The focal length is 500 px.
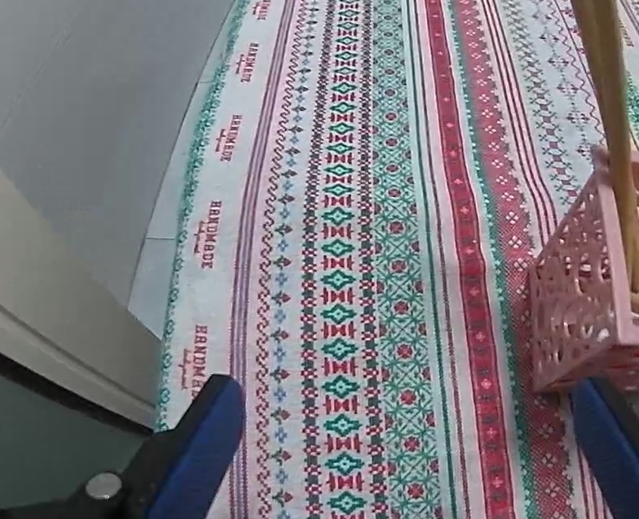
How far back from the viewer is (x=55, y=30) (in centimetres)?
39.2

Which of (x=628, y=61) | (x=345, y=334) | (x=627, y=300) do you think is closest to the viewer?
(x=627, y=300)

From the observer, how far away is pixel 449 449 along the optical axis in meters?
0.196

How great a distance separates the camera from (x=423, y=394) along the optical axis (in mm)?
208

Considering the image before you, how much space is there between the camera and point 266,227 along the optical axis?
0.831ft

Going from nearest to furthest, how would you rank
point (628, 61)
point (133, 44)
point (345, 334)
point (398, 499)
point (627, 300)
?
point (627, 300) < point (398, 499) < point (345, 334) < point (628, 61) < point (133, 44)

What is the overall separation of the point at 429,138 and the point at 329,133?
5.8cm

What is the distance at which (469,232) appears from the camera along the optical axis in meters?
0.246

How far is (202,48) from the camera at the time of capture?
0.750m

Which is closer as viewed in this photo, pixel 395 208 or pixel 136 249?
pixel 395 208

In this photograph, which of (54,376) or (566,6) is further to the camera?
(566,6)

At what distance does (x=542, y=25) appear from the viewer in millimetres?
338

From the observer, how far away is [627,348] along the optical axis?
0.417 feet

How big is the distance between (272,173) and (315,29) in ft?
0.449

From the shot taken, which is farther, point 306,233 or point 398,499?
point 306,233

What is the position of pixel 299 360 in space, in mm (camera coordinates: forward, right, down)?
(219, -9, 44)

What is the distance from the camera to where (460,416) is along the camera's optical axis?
0.203m

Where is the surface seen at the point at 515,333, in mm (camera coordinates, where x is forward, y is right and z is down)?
(218, 90, 35)

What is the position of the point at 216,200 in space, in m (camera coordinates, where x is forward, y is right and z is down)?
(0.264, -0.056, -0.031)

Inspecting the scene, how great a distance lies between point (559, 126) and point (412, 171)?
0.108 m

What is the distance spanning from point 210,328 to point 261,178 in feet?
0.286

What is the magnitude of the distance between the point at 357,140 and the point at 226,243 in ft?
0.313

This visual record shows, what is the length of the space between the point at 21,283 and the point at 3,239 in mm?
26
